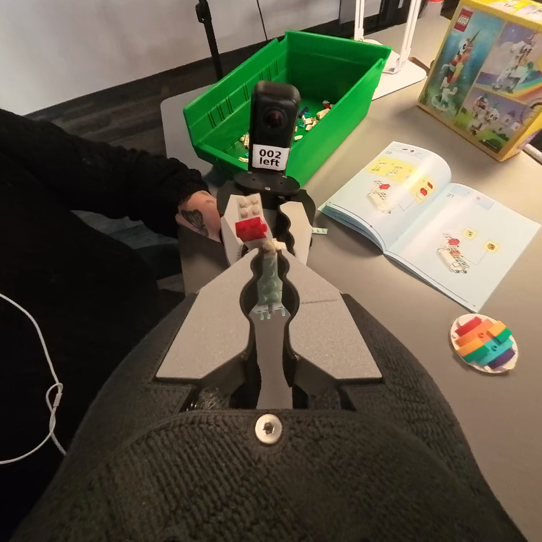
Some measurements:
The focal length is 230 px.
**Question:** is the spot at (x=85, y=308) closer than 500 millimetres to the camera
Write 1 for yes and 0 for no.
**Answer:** 1

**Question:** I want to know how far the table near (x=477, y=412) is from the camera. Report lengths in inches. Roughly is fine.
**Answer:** 9 inches

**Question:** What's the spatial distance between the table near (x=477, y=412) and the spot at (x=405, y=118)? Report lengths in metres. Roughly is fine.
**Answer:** 0.48 metres

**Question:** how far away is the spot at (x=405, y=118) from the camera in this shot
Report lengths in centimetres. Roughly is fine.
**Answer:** 44 centimetres

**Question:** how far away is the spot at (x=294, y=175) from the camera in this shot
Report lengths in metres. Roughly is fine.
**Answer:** 0.34 metres

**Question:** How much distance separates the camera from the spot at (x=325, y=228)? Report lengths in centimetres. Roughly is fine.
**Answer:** 35 centimetres

